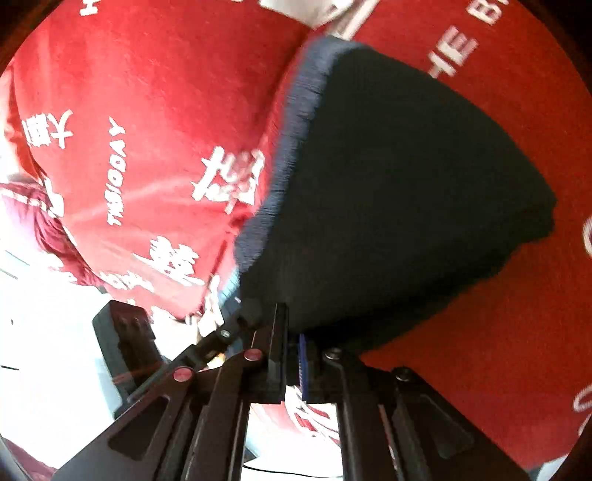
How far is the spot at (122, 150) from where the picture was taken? Around 0.281 metres
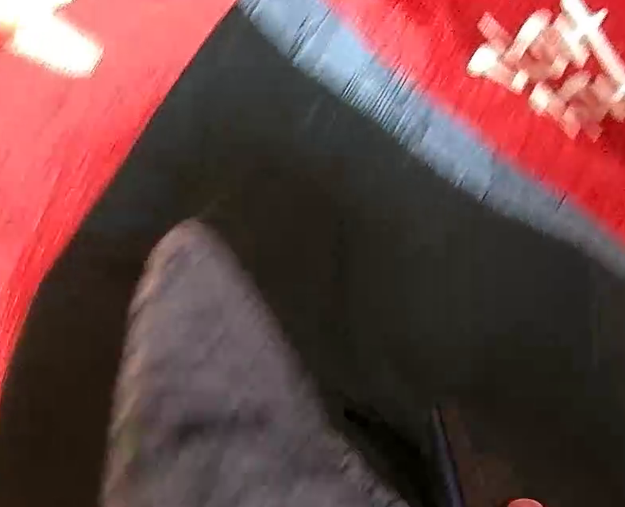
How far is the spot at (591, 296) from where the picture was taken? Around 0.331 metres
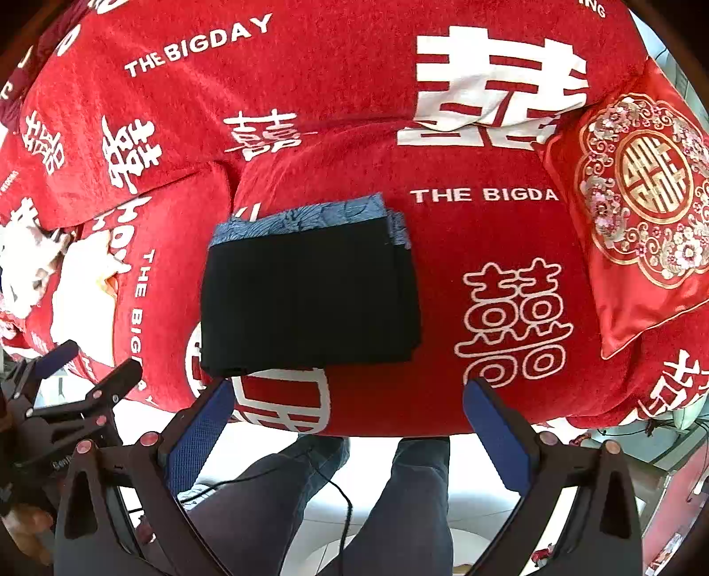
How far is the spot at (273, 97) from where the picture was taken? Around 0.350 metres
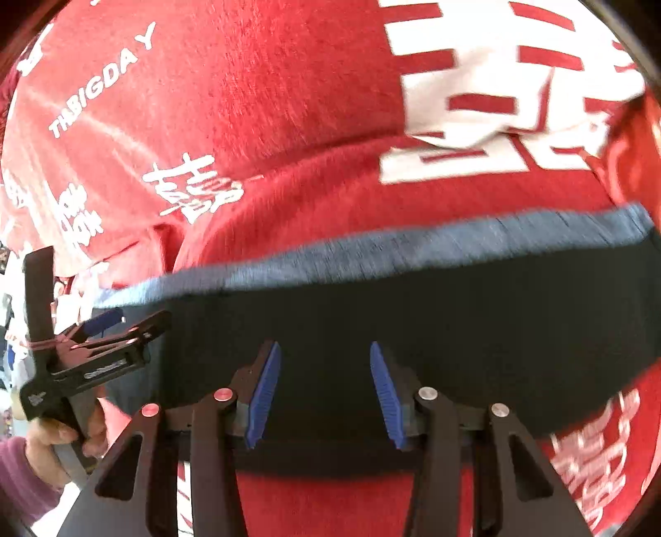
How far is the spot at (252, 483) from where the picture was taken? Around 0.150 metres
